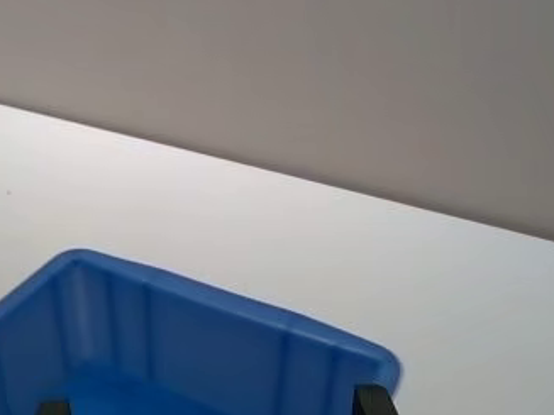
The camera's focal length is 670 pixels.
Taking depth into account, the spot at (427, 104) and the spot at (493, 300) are 15.6 centimetres apart.
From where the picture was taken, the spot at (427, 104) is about 51.9 centimetres away.
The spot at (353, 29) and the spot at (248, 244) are 17.9 centimetres apart.
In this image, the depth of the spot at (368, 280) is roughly 46.2 centimetres.
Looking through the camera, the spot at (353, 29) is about 51.5 centimetres away.
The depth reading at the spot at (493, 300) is 45.2 centimetres.
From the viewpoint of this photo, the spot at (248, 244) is 48.8 centimetres away.
